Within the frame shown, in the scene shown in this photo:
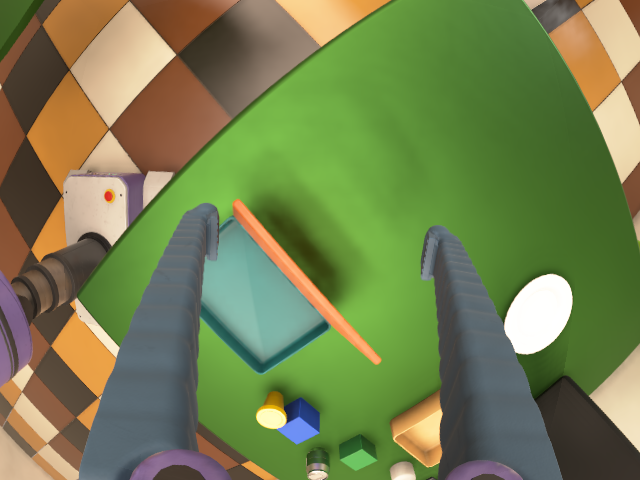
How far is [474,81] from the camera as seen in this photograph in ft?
1.23

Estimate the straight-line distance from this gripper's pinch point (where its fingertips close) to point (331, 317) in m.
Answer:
0.07

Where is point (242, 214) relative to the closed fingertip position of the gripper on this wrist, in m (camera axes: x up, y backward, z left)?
(0.019, 0.044, 0.064)

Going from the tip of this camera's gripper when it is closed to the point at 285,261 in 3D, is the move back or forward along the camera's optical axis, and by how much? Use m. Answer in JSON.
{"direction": "back", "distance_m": 0.035}

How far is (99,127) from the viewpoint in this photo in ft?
3.47

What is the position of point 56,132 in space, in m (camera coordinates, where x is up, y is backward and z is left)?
(0.475, -1.056, 1.164)

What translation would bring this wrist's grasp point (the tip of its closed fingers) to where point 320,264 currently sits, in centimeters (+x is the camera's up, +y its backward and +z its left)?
(-3.5, -13.6, 0.1)

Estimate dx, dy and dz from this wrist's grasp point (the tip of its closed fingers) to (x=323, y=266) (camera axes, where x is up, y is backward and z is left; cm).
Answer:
(-3.8, -13.7, -0.3)

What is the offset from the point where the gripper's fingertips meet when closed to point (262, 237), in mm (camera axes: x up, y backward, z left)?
(0, 40, 49)

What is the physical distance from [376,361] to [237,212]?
187mm

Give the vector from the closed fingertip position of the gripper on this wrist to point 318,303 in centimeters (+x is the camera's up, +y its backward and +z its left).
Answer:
(-5.7, 2.2, 0.3)

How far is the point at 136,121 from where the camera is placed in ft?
3.47

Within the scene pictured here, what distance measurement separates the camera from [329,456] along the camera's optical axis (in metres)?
0.52

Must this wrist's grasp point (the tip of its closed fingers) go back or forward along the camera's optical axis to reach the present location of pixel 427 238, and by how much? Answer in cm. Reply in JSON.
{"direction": "back", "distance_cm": 3.6}

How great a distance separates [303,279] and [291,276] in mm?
41

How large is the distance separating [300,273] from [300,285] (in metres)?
0.03

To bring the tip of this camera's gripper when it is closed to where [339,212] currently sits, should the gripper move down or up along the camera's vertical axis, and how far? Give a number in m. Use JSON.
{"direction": "up", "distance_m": 0.034}

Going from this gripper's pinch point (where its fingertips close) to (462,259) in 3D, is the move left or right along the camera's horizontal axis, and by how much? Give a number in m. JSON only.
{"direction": "right", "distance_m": 0.097}

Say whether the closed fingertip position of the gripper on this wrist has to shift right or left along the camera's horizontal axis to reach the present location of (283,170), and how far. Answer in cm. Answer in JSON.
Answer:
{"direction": "left", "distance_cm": 4.8}

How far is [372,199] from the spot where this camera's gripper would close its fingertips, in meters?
0.14
